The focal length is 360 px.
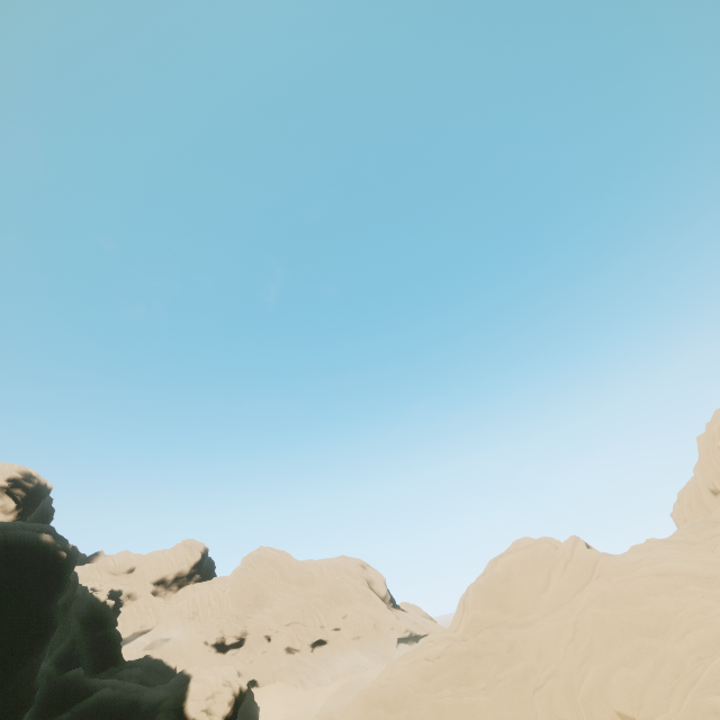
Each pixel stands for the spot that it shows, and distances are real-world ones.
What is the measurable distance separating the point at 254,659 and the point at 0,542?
50.7 meters

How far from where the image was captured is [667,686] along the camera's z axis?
401 inches

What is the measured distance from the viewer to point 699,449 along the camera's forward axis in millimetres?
27781

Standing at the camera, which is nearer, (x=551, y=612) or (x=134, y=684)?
(x=551, y=612)

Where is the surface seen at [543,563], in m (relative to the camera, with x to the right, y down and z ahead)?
(10.25, 11.32, 20.06)

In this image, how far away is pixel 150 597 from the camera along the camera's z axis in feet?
251

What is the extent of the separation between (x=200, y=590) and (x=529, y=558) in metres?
83.5

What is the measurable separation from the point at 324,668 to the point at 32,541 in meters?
48.4

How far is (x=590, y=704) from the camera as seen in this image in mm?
12148

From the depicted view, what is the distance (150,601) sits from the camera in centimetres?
7581

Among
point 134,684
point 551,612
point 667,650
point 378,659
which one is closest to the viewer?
point 667,650

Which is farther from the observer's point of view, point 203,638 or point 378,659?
point 203,638

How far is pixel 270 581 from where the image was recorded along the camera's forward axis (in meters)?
77.4

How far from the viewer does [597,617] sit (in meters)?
13.5

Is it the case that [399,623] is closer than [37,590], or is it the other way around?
[37,590]

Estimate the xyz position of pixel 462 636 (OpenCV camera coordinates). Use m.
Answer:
(6.02, 16.15, 21.05)

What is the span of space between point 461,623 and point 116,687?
109 ft

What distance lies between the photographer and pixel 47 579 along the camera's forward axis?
95.4 feet

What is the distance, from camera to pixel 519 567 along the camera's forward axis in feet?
68.5

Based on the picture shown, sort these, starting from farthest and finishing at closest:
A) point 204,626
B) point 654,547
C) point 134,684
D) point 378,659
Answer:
point 204,626 > point 378,659 > point 134,684 > point 654,547

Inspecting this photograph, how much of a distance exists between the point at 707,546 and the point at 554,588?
26.3 ft

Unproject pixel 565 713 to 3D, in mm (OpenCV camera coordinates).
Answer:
(7490, 12907, 13133)

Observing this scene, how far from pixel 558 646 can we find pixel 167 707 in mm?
33444
